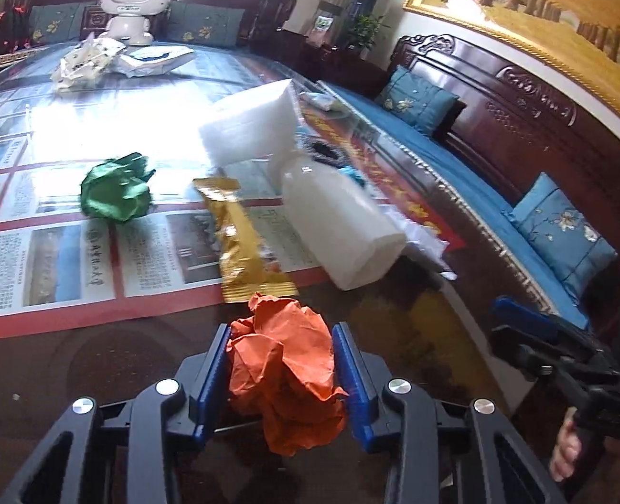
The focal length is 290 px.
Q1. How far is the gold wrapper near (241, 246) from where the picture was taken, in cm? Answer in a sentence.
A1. The gold wrapper near (241, 246) has a depth from the camera of 16.5 cm.

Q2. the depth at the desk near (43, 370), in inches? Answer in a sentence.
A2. The distance between the lens and the desk near (43, 370) is 3.5 in.

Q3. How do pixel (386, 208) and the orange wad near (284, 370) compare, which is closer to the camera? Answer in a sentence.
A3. Between pixel (386, 208) and the orange wad near (284, 370), the one closer to the camera is the orange wad near (284, 370).

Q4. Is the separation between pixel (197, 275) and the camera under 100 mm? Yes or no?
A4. no

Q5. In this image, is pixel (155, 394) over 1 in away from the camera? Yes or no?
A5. yes

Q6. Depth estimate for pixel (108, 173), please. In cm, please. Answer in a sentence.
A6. In this image, the depth of pixel (108, 173) is roughly 15.3 cm.

